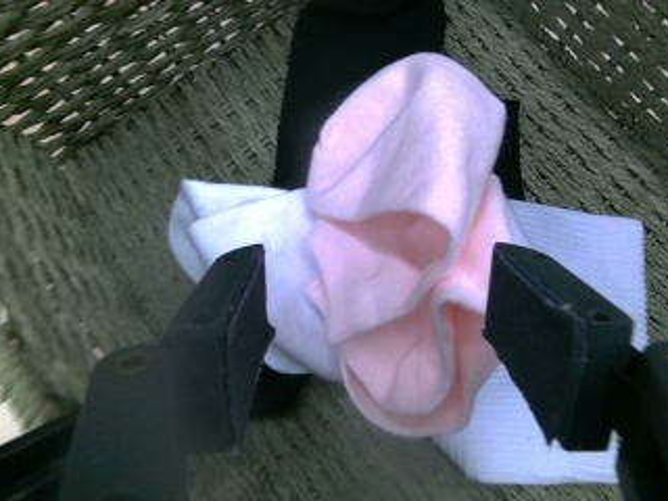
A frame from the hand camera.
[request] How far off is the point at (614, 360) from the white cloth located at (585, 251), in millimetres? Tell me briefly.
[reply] Roughly 156 mm in a straight line.
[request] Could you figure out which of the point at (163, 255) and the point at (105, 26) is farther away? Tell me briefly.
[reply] The point at (163, 255) is farther.
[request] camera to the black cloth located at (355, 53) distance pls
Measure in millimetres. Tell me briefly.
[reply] Roughly 230 mm.
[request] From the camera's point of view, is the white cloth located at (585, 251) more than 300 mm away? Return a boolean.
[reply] False
